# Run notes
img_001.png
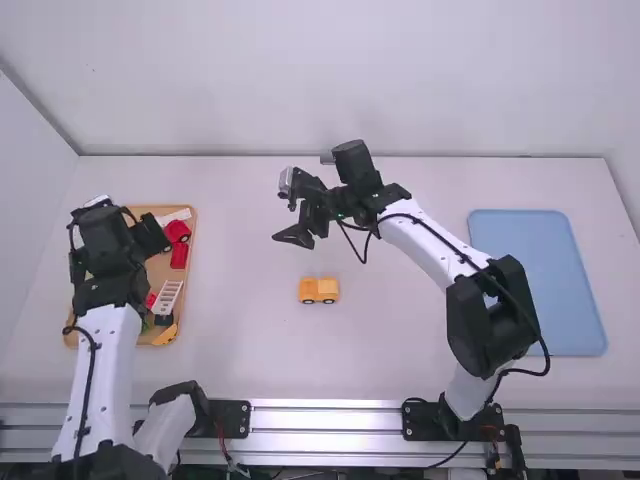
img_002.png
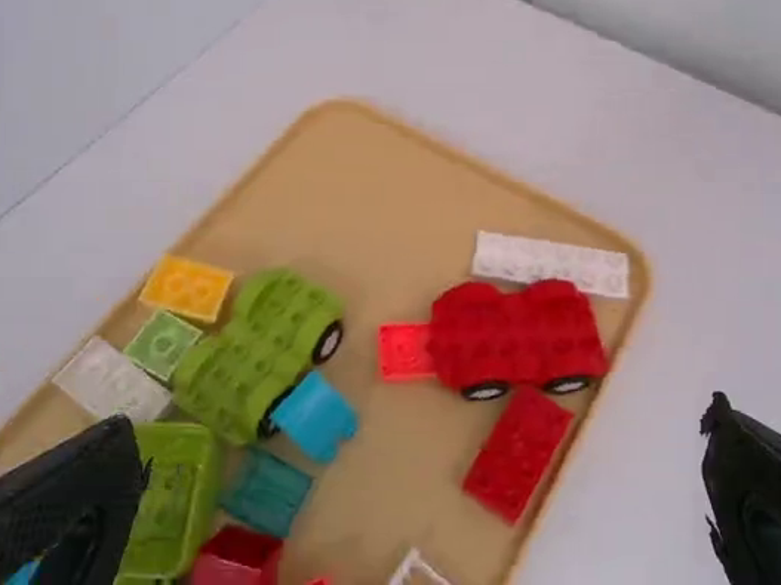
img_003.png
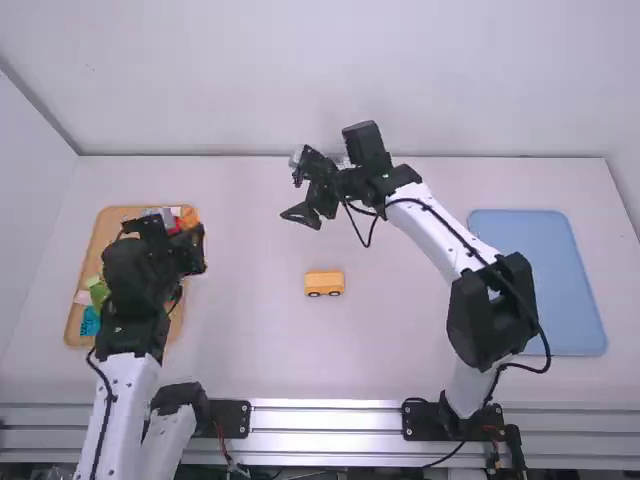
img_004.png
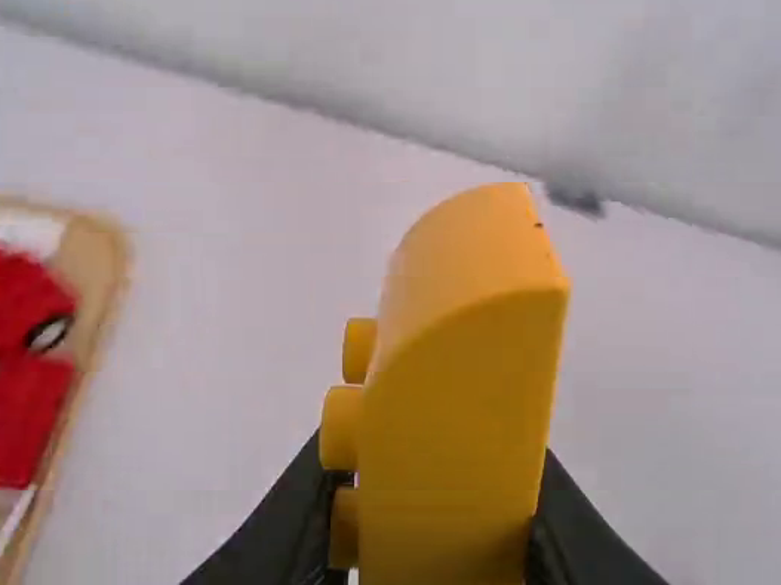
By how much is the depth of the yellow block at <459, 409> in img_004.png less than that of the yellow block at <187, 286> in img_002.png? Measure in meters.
0.271m
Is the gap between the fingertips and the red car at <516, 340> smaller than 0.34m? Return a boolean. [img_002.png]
True
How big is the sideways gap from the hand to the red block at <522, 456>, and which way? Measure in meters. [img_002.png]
0.051m to the right
